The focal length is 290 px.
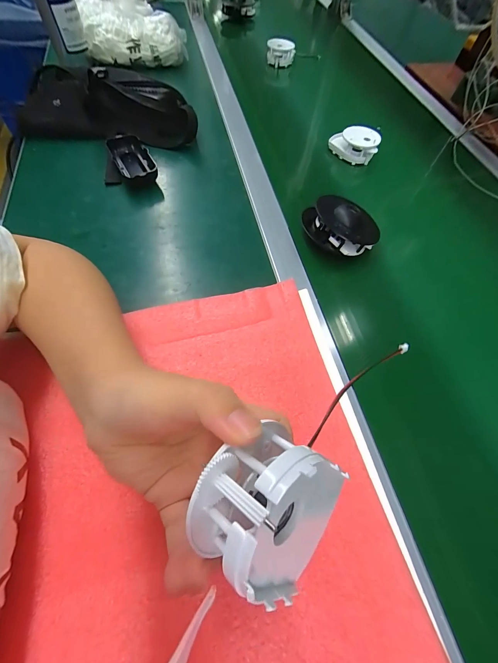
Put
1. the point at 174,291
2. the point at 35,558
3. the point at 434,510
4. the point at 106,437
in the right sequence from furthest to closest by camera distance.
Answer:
the point at 434,510 → the point at 174,291 → the point at 35,558 → the point at 106,437

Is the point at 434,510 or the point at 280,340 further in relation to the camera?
the point at 434,510

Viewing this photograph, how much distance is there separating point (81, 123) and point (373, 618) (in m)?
0.726

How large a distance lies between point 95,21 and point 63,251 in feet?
2.251

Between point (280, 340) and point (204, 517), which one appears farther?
point (280, 340)

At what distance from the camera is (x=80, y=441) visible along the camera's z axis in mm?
254

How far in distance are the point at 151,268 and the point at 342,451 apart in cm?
30.3

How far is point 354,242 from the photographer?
1.188ft

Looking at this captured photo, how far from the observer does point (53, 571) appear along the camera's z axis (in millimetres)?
208

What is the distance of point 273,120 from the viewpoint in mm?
865

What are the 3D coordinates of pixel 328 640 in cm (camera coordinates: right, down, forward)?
(5.4, 21.0, 19.6)

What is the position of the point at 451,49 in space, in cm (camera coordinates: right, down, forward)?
(84.2, -117.3, 119.7)

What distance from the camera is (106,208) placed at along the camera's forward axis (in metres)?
0.421

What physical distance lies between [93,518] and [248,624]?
0.136 m

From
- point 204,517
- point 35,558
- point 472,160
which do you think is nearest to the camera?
point 204,517

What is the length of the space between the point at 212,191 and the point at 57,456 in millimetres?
403

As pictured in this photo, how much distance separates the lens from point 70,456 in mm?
247

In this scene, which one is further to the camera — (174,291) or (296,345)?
(174,291)

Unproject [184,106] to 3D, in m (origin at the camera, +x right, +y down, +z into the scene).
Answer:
(-0.106, -0.372, 0.475)

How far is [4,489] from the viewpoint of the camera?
0.623 feet

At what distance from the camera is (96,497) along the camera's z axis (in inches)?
9.14

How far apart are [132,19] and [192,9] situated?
306mm

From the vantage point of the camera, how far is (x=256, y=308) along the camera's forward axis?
32.5 cm
